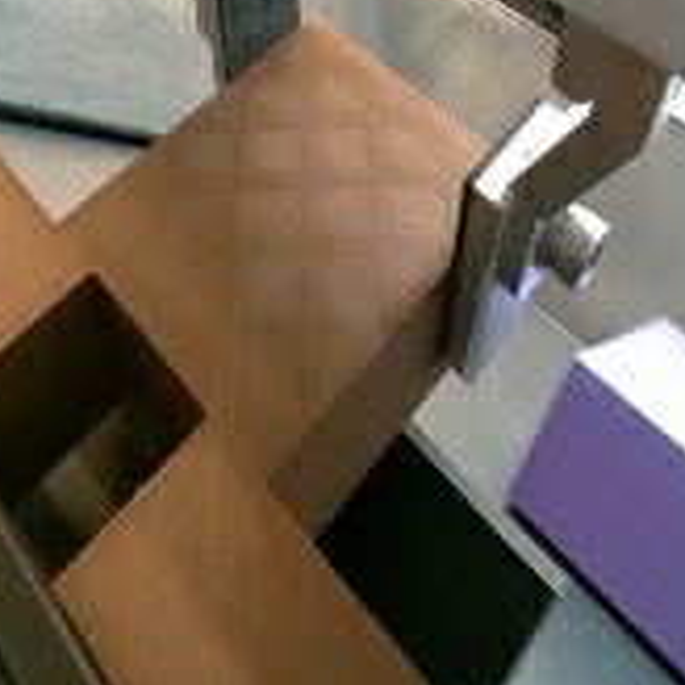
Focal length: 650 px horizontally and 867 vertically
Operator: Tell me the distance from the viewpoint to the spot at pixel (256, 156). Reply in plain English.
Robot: In this image, the depth of the spot at pixel (256, 156) is roughly 0.125 metres.
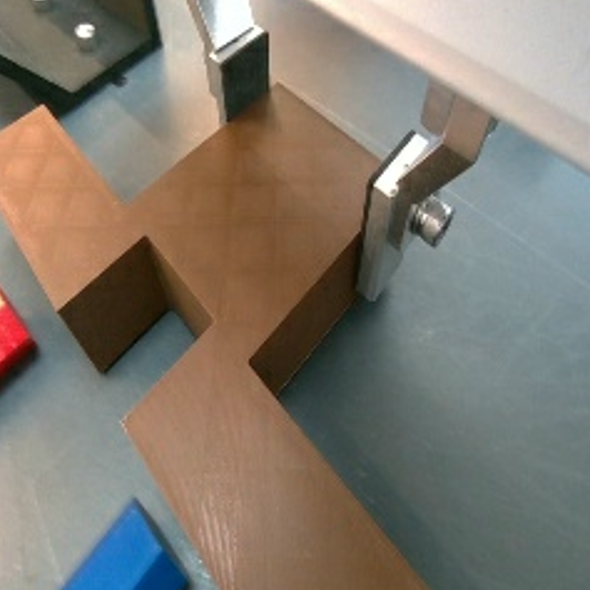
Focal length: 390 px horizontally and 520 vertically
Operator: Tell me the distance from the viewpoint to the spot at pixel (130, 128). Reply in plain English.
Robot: In this image, the depth of the spot at pixel (130, 128) is roughly 0.189 metres.
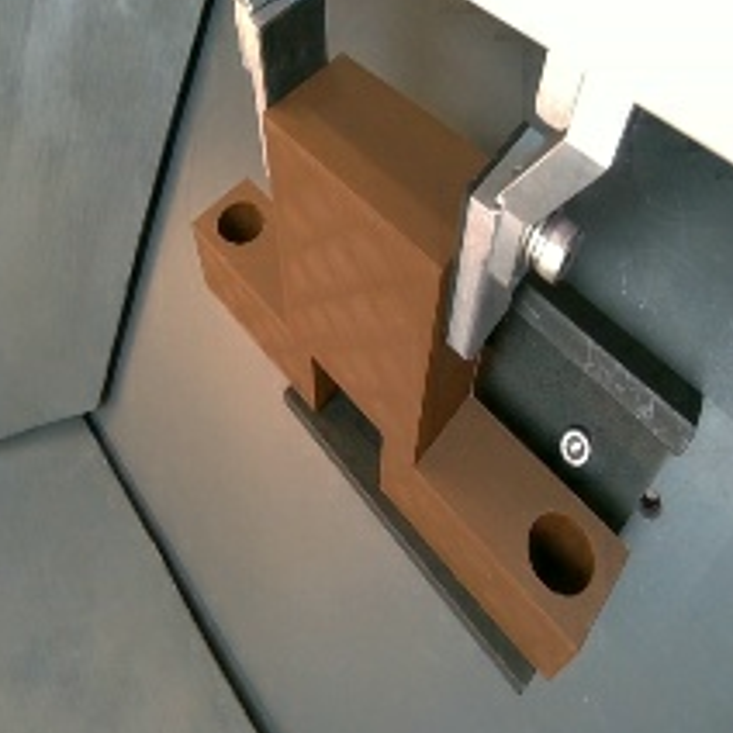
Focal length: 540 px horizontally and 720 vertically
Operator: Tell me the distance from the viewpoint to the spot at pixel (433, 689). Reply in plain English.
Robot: In this image, the depth of the spot at pixel (433, 689) is roughly 0.237 metres.
